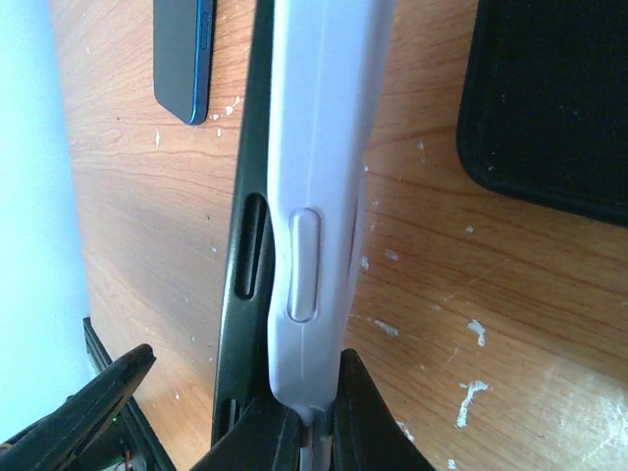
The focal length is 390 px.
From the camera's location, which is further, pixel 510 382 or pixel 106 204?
pixel 106 204

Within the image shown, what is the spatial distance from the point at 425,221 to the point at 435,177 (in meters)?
0.014

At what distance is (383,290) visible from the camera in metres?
0.135

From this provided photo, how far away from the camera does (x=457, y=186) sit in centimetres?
10.7

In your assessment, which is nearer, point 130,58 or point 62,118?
point 130,58

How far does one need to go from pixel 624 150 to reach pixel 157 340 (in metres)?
0.378

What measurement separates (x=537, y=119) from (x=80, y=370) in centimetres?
89.5

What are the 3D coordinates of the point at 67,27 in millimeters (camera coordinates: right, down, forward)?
(-309, -258, 476)

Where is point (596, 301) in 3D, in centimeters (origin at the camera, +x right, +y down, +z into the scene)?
(6.4, 1.5, 8.6)

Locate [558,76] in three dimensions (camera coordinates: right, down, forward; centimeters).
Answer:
(5.2, -3.4, 8.1)

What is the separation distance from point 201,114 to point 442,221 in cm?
15.7

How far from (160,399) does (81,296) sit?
0.442 meters

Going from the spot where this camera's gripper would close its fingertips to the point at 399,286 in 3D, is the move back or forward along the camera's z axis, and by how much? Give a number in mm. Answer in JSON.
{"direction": "forward", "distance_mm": 33}

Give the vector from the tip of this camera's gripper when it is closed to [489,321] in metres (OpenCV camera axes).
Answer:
(0.047, -0.008, 0.010)

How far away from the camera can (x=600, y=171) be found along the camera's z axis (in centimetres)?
7.8

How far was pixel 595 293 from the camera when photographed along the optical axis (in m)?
0.085

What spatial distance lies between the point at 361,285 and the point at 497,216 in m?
0.057

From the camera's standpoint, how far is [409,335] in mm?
129

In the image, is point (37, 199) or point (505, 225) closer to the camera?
point (505, 225)

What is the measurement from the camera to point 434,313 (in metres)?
0.120

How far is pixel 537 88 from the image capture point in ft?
0.276

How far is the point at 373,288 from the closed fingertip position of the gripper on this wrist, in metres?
0.049

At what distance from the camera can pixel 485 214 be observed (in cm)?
10.3

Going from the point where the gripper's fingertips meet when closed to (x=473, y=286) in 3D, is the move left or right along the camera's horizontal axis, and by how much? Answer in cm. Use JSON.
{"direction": "right", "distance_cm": 4.4}

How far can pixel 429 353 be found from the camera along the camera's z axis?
0.404ft

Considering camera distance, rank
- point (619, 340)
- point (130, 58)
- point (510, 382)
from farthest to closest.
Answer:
point (130, 58) → point (510, 382) → point (619, 340)

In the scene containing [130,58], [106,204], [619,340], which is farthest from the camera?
[106,204]
